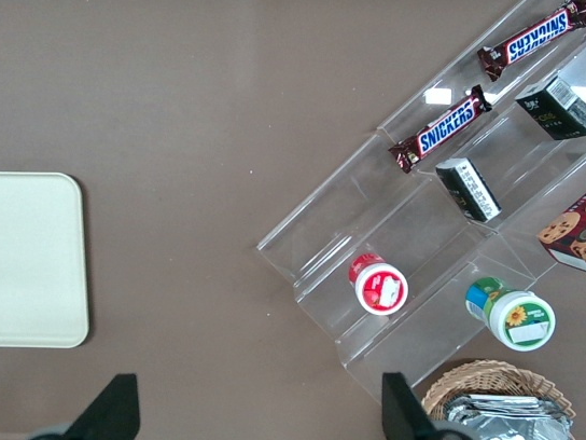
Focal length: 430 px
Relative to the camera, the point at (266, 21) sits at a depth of 0.574m.
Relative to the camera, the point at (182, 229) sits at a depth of 0.610m.
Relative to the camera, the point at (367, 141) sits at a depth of 0.585m.
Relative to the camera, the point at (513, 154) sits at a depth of 0.590m.
